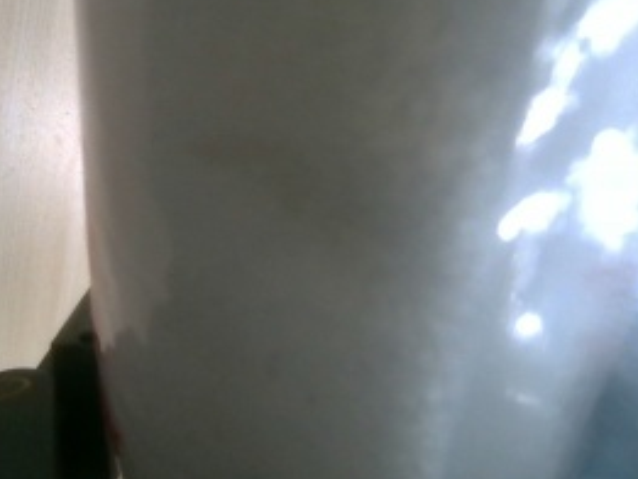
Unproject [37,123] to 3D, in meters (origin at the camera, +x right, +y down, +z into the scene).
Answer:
(-0.105, -0.044, 0.186)

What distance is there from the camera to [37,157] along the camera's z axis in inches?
7.47

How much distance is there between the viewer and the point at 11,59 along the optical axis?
0.166 meters

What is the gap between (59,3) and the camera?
0.618 ft

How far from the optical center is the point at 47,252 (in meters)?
0.206

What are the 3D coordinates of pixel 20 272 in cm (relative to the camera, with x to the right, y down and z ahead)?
(-11.4, 1.3, 19.0)

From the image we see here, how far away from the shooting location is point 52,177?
202 millimetres

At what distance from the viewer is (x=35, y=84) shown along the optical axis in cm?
18.1

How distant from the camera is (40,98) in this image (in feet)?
0.608

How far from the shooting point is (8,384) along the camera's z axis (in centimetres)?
6.5

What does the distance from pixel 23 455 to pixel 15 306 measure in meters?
0.160

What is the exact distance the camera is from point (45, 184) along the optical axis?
0.197 meters

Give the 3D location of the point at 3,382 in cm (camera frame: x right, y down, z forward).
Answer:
(-4.2, 1.9, 6.5)
